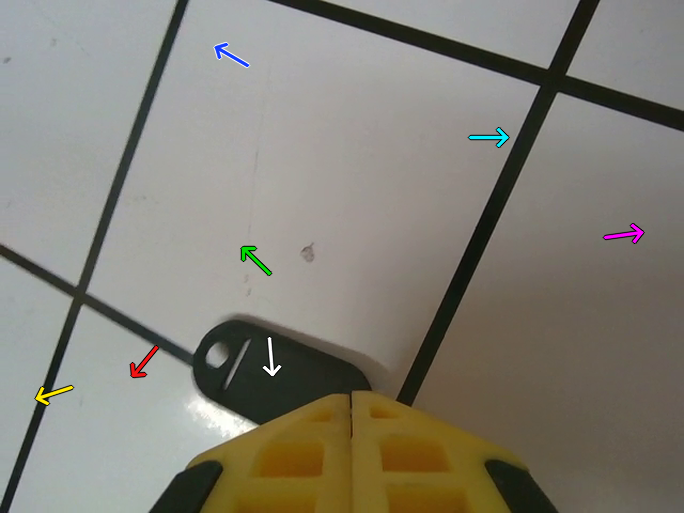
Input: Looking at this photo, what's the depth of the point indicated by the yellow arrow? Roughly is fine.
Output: ~13 centimeters.
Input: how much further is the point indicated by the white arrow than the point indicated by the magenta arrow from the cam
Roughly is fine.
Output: ~2 centimeters.
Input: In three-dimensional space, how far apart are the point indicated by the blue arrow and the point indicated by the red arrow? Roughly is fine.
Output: ~10 centimeters.
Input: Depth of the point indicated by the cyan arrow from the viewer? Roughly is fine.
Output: ~10 centimeters.
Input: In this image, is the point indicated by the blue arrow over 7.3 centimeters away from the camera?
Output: Yes.
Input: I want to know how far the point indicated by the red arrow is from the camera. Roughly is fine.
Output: ~12 centimeters.
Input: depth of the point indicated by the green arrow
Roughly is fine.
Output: ~11 centimeters.
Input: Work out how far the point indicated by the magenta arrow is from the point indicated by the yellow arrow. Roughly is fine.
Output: ~17 centimeters.
